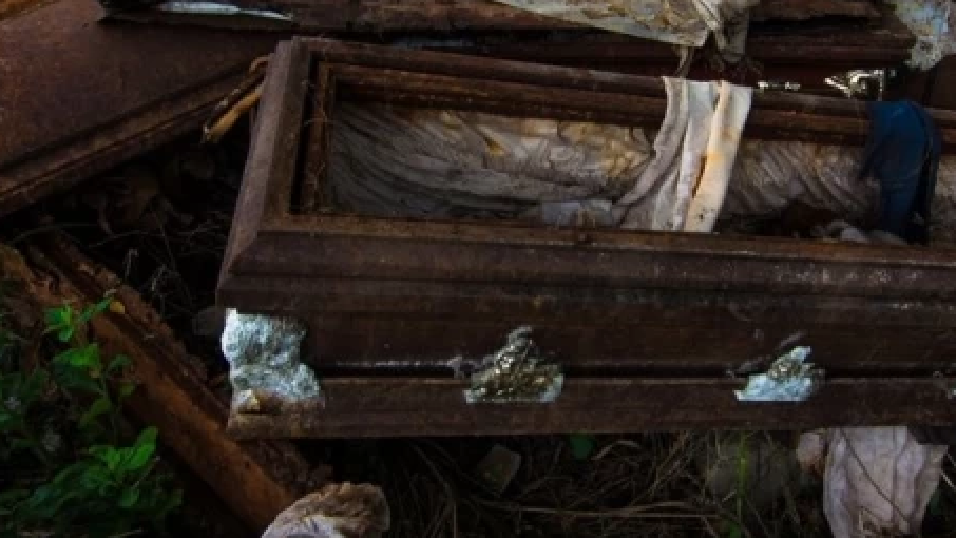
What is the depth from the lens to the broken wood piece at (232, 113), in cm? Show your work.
Opposite edges: (201, 140), (263, 85)
Physical size parallel to the image plane ≈ 23.8 cm
Size in the image = √((263 - 201)² + (140 - 85)²) = 83 px
Focal length ≈ 860 px
Distance = focal length × physical size / size in the image = 860 × 23.8 / 83 = 246.6 cm
